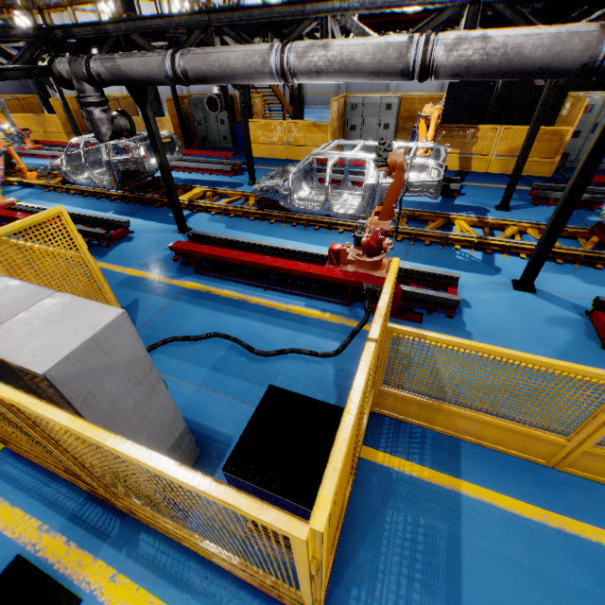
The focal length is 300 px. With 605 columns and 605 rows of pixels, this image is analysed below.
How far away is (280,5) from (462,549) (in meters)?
7.16

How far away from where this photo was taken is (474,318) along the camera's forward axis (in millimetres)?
5145

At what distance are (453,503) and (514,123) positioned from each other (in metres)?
18.5

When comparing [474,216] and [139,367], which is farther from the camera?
[474,216]

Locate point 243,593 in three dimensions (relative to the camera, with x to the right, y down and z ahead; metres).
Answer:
(-0.51, 2.50, 2.60)

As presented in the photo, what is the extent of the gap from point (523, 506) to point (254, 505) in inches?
129

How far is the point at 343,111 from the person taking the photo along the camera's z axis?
13.3 meters

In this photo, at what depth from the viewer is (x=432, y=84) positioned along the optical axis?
896 inches

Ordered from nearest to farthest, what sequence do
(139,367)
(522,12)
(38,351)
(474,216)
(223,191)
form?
1. (38,351)
2. (139,367)
3. (522,12)
4. (474,216)
5. (223,191)

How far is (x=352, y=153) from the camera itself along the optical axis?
6.70 m

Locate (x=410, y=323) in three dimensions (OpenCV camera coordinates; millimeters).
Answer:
(1823, 358, 5094)

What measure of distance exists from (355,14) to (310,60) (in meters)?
0.88

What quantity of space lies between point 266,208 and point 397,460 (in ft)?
23.2

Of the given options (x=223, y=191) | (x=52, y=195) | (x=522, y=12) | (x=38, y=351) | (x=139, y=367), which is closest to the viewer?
(x=38, y=351)

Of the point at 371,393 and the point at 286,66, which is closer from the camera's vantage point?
the point at 371,393

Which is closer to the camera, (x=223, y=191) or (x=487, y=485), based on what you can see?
(x=487, y=485)

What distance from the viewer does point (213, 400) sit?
4.09m

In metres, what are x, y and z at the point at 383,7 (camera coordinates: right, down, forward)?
(1.10, -4.03, 4.13)

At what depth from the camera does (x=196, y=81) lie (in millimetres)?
5207

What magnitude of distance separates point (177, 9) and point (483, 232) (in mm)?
33182

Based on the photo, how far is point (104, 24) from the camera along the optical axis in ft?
18.5

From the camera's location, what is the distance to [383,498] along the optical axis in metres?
3.12

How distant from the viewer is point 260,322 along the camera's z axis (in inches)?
207
